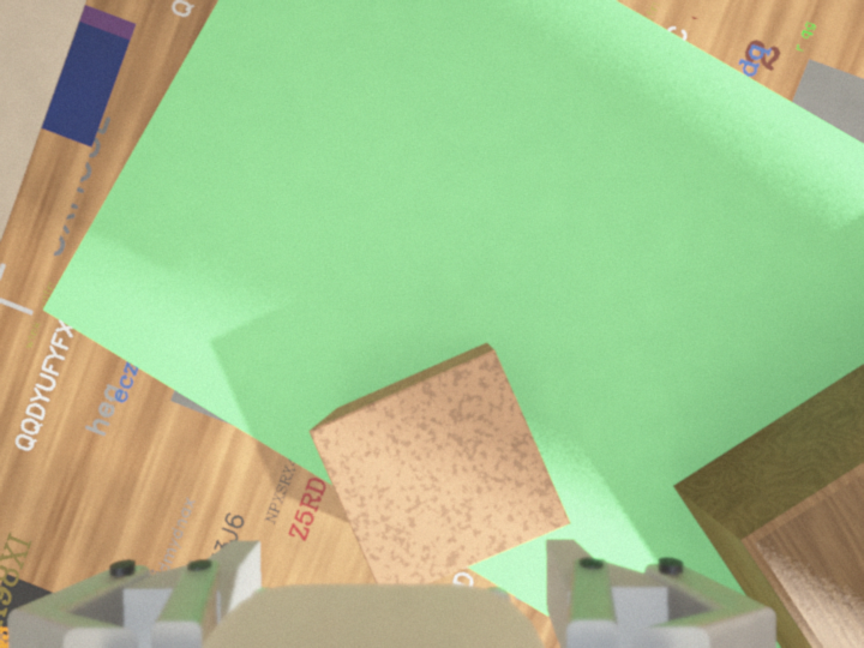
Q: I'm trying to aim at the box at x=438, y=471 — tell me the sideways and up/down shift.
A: right 0.8 centimetres, then up 0.3 centimetres
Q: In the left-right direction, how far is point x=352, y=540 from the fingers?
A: left 3.3 centimetres
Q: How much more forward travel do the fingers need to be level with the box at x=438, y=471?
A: 8.2 centimetres
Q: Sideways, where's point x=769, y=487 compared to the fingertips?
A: right 13.1 centimetres
